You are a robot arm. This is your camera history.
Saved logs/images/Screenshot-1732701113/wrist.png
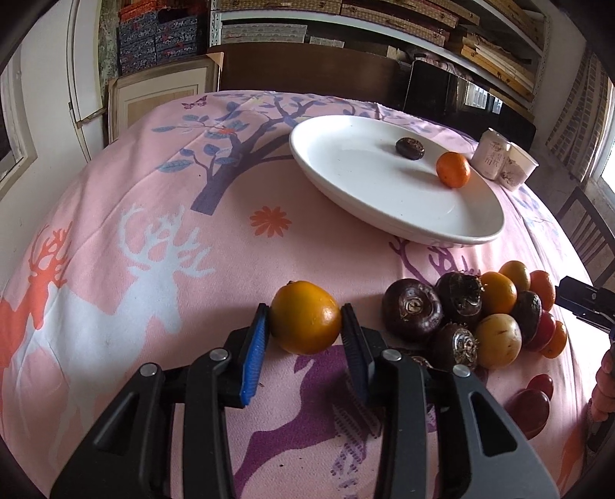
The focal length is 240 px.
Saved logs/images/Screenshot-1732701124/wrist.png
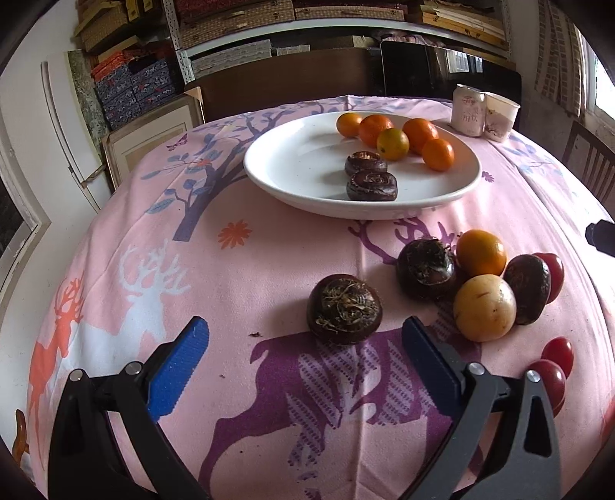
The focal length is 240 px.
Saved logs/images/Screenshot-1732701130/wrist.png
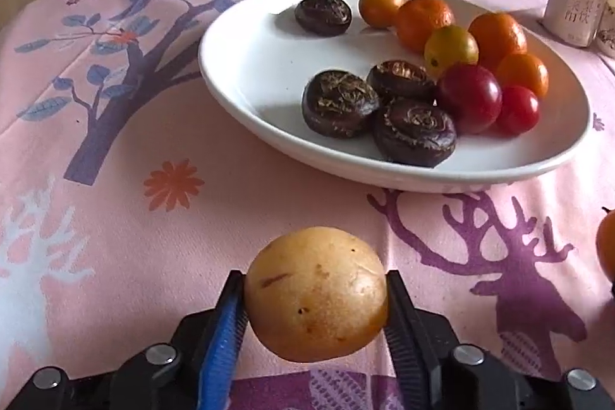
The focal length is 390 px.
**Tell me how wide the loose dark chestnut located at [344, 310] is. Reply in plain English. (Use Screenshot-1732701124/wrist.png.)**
41mm

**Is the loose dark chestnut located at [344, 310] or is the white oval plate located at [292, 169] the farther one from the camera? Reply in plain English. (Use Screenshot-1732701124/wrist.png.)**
That would be the white oval plate.

